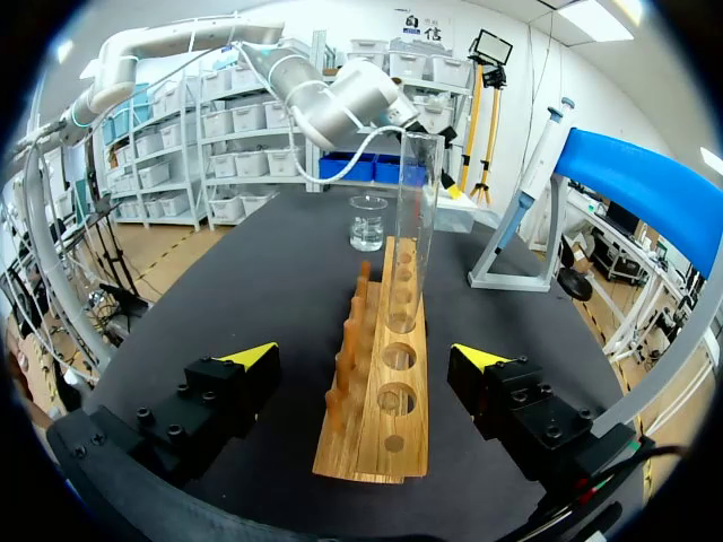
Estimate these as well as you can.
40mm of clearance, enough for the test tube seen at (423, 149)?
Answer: Yes
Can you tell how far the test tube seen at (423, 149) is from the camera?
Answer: 0.099m
